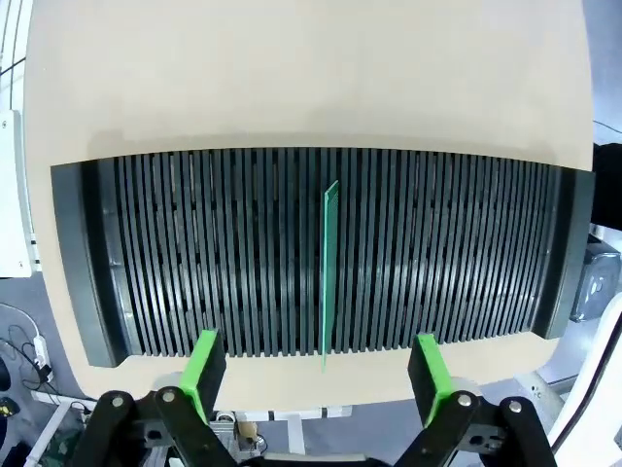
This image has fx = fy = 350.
Q1. Estimate the distance between the camera and pixel (299,187). (Unit: mm) Reply in plain English.
A1. Depth: 260 mm.

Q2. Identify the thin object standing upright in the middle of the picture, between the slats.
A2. It is a thin, green-edged sheet or panel that looks like glass or clear plastic.

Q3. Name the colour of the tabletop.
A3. The tabletop is a light beige.

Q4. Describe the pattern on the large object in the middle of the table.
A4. Narrow parallel ribs

Q5. camera to the rack at (195,253) distance pls
(Unit: mm) Reply in plain English.
A5. Roughly 269 mm.

Q6. If you measured straight from the spot at (329,273) to the rack at (195,253) with a ruler, what would you get, in mm? Reply in plain English.
A6. It comes to 110 mm.

Q7. how far away is the spot at (329,273) from the camera in this shot
(Unit: mm) Reply in plain English.
A7. Depth: 280 mm.

